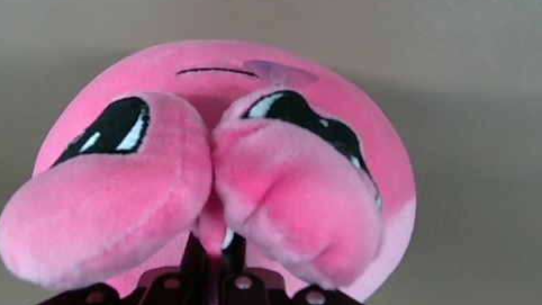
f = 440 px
If you measured the toy seen at (x=216, y=140) with a tape, what would you get along its longest side?
6.4 inches
Could you estimate how far the toy seen at (x=216, y=140) is from the camera?
5.1 inches
